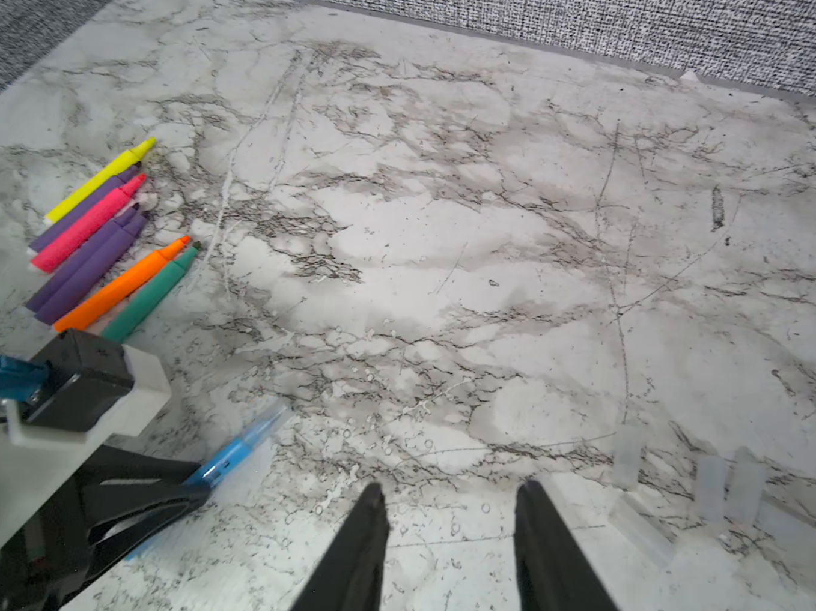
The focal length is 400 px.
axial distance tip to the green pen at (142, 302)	0.231 m
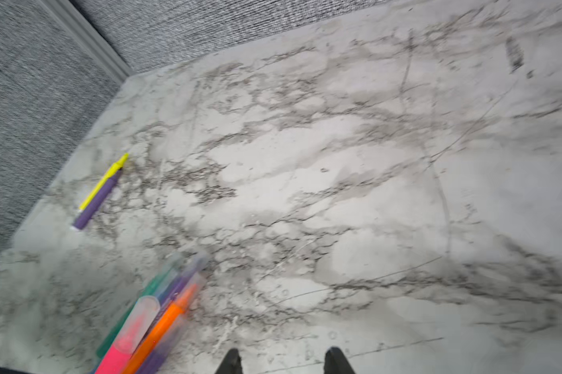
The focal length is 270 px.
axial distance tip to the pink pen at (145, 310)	0.076 m
